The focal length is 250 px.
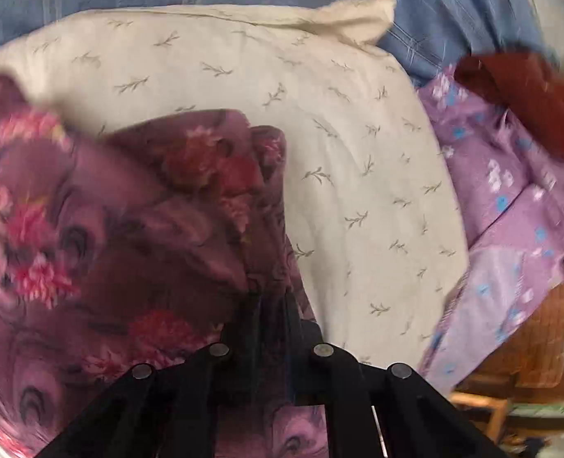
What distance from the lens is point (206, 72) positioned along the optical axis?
0.174 metres

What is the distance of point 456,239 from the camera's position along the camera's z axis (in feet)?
0.811

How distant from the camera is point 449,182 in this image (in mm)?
260

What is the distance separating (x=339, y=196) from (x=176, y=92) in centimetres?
16.0

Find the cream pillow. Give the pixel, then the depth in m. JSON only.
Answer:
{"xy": [326, 140], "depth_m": 0.216}

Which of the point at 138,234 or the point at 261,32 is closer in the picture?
the point at 138,234

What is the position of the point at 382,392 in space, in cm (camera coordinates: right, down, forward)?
(3.2, 5.1, 6.3)

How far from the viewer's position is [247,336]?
8.5 centimetres

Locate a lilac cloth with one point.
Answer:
[510, 197]

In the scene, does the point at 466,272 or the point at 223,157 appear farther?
the point at 466,272

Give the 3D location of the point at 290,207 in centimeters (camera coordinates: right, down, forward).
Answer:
(0.7, -1.6, 19.0)

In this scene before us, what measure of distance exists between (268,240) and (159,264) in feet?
0.194

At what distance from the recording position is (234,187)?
13.4 centimetres

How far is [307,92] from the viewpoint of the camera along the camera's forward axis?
21.3 cm

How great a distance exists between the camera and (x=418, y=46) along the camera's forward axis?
0.256m

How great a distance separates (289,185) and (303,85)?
0.106 m

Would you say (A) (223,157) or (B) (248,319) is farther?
(A) (223,157)

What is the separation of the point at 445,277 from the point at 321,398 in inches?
9.71

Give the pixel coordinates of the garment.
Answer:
[92, 222]

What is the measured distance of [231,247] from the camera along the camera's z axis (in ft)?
0.427
